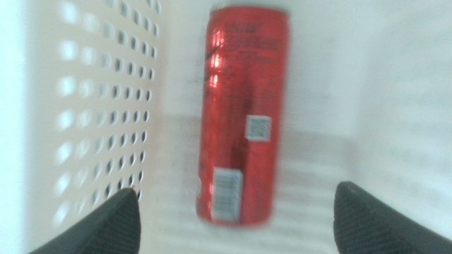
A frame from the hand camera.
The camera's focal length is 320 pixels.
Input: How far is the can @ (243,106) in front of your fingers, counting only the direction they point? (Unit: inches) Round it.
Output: 4 inches.
